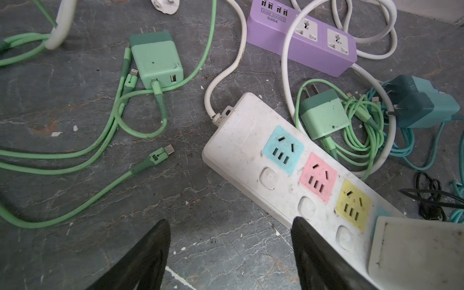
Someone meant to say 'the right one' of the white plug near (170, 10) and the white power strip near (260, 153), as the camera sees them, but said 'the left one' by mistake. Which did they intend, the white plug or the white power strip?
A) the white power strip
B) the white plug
A
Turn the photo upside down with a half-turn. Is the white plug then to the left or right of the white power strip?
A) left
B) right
B
